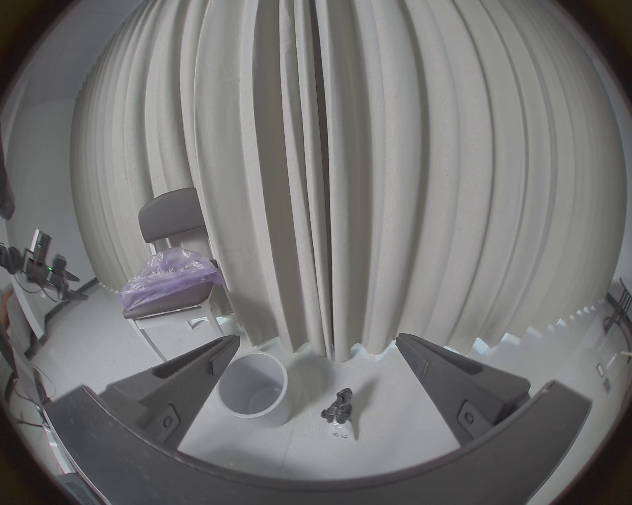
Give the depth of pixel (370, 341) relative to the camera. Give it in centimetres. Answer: Maybe 69.8 cm.
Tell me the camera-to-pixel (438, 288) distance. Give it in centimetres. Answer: The depth is 53.5 cm.
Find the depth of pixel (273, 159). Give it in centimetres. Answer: Depth: 43.7 cm.
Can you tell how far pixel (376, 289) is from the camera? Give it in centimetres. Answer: The depth is 58.8 cm.
